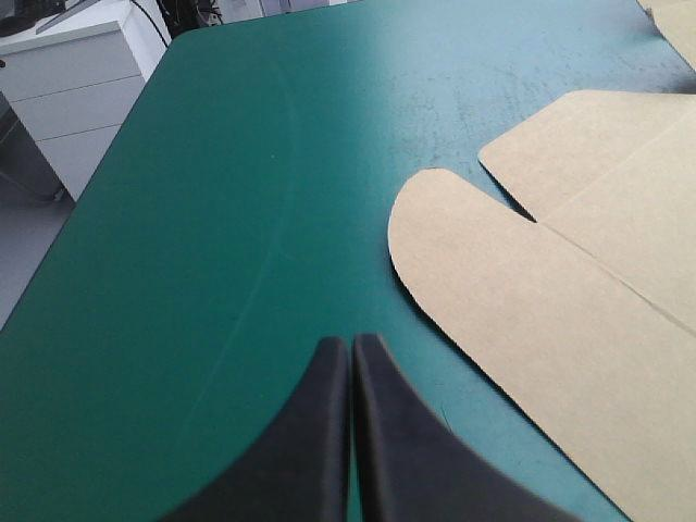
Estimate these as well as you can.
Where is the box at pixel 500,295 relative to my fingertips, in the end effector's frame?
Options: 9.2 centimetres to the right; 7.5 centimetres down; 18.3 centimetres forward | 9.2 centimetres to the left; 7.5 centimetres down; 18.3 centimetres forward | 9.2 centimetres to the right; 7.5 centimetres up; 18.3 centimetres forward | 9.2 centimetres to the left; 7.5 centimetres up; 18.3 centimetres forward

9.2 centimetres to the right; 7.5 centimetres down; 18.3 centimetres forward

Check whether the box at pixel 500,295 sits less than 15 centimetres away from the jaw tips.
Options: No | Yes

No

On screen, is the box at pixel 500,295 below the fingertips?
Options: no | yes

no

